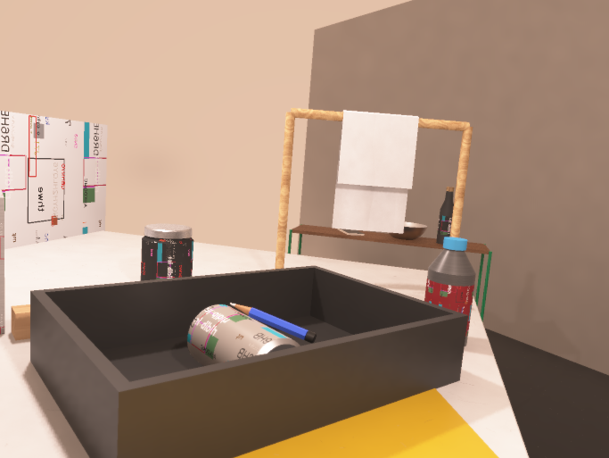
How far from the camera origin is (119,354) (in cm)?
55.9

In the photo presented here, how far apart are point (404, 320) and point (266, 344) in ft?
0.741

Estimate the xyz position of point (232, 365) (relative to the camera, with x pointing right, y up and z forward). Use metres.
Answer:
(-0.053, -0.101, 0.379)

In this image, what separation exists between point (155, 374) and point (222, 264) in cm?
55.2

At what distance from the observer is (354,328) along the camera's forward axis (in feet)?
2.248

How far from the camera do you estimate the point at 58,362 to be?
441 millimetres

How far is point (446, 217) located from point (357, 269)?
1.057m

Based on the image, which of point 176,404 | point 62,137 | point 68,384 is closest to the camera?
point 176,404

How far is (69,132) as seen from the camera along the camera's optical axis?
3.930 ft

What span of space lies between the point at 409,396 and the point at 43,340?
0.360 metres

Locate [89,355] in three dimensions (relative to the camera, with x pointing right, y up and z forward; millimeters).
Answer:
(-157, -93, 375)

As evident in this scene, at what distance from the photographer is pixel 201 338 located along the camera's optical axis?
0.510m

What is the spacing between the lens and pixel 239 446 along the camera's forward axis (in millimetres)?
392

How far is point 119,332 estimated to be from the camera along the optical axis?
57.8cm

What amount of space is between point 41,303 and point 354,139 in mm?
572

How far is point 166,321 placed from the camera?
0.612 meters

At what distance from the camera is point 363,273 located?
3.570 feet

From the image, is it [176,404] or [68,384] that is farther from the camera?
[68,384]

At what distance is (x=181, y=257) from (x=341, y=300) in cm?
27.0

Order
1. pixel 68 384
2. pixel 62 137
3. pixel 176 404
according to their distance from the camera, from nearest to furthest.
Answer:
pixel 176 404
pixel 68 384
pixel 62 137

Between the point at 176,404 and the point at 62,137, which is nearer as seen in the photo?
the point at 176,404

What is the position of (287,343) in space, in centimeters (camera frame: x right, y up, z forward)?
(-1.5, -10.2, 46.2)
